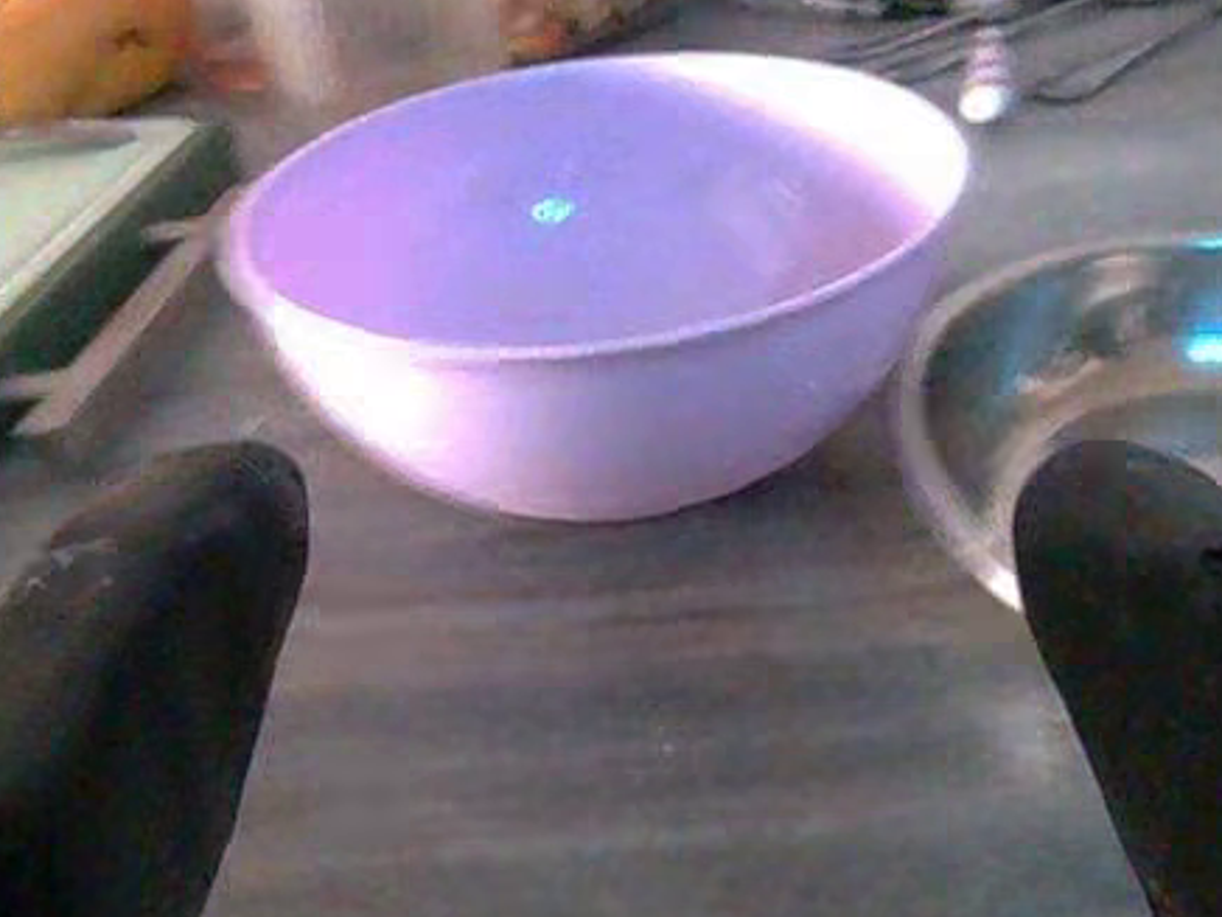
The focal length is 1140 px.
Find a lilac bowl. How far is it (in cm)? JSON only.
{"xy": [578, 287], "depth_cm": 26.5}
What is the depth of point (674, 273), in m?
0.262
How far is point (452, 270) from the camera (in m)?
0.257
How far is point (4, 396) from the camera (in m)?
0.278
